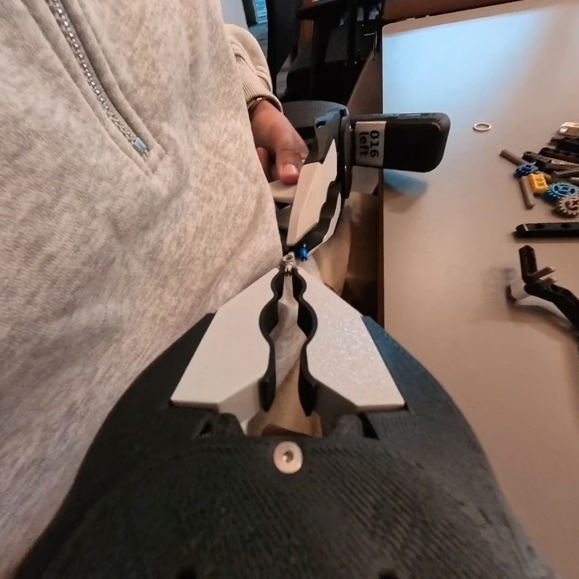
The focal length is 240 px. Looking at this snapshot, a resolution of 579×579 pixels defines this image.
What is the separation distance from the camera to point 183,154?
13.0cm

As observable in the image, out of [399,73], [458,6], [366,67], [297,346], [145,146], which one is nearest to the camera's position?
[145,146]

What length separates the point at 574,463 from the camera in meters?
0.12

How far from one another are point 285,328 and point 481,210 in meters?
0.20

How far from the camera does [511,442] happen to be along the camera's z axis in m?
0.12

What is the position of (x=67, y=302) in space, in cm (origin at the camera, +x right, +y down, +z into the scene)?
(-7.2, 0.4, 7.9)

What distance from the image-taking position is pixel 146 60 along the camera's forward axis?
108 mm

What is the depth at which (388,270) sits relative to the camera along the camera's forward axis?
0.19 meters

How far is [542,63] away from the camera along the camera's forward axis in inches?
13.04

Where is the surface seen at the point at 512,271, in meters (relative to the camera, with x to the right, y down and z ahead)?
(0.162, -0.013, 0.176)

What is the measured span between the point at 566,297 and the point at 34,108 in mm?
254

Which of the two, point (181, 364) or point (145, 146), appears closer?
point (181, 364)

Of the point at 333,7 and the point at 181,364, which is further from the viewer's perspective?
the point at 333,7

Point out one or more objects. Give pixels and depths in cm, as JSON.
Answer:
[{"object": "beige table", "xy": [454, 344], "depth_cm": 15.5}, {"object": "tiny light grey plastic connector", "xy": [287, 260], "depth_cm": 14.9}, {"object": "grey fleece sweatshirt", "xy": [125, 194], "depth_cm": 9.2}]

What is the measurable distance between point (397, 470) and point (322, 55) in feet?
3.57

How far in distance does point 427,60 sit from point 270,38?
696 mm

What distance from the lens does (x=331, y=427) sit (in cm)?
7.9

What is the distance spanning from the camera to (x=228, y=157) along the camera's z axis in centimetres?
16.4
